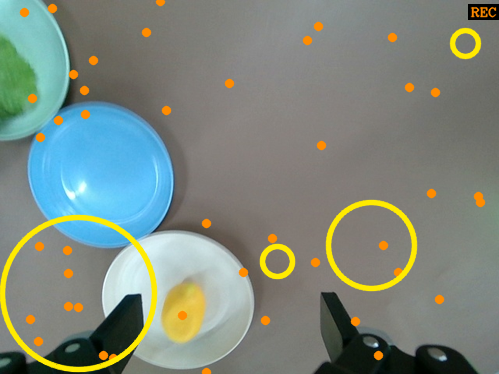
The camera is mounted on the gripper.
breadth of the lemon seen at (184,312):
62mm
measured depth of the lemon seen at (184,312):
432mm
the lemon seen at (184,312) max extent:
87mm
